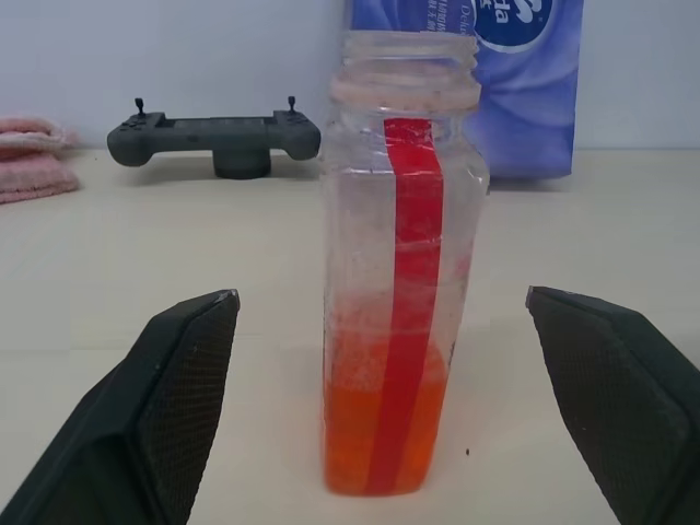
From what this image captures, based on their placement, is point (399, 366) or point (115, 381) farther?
point (399, 366)

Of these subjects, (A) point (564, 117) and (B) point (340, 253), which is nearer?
(B) point (340, 253)

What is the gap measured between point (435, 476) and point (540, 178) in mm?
439

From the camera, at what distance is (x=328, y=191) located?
0.12m

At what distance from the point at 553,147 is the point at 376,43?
41.1 centimetres

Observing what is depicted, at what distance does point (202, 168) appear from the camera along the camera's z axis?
20.01 inches

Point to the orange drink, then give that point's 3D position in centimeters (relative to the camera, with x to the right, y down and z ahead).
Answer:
[382,433], at (1.1, 5.9, 15.3)

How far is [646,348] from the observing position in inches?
2.68

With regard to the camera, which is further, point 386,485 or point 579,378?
point 386,485

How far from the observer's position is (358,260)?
12.4 cm

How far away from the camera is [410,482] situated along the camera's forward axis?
0.557 feet

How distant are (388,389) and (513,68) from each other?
43.0 centimetres

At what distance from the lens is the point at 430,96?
0.377 ft

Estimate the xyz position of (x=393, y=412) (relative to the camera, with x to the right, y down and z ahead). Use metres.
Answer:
(0.015, 0.050, 0.148)

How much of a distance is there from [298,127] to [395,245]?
37.6cm

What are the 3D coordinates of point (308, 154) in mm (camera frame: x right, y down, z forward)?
(-45, -121, 472)

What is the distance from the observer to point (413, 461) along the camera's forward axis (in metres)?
0.16

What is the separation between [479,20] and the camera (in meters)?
0.45
